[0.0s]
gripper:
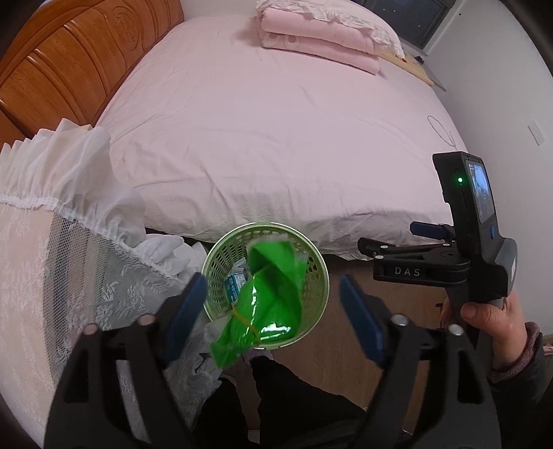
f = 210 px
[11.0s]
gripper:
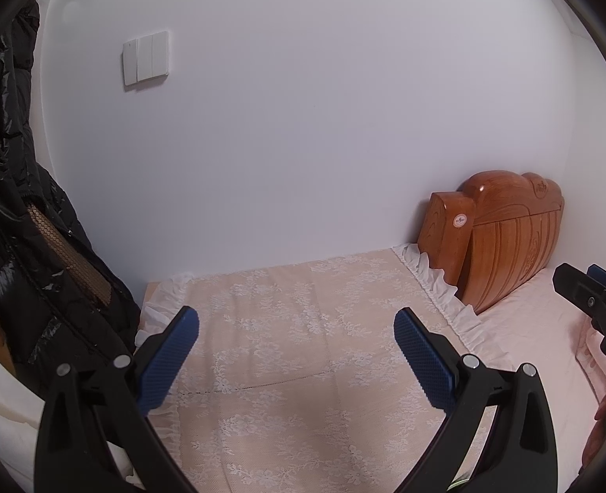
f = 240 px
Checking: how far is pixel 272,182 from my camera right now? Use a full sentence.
The z-distance from the camera to pixel 272,182 is 47 centimeters.
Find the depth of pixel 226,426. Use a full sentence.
The picture puts pixel 226,426 at a depth of 28 centimeters.
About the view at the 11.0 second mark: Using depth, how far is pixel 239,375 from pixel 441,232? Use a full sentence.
The Euclidean distance from pixel 239,375 to pixel 441,232 measures 56 centimeters.
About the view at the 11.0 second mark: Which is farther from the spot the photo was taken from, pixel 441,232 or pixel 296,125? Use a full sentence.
Between pixel 441,232 and pixel 296,125, the one lying at greater depth is pixel 441,232.
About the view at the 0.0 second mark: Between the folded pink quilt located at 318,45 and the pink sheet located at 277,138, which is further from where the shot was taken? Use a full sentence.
Of the pink sheet located at 277,138 and the folded pink quilt located at 318,45, the one sitting further away is the folded pink quilt.
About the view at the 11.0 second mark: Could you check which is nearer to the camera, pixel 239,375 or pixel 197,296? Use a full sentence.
Of pixel 239,375 and pixel 197,296, the one in front from the camera's view is pixel 239,375.
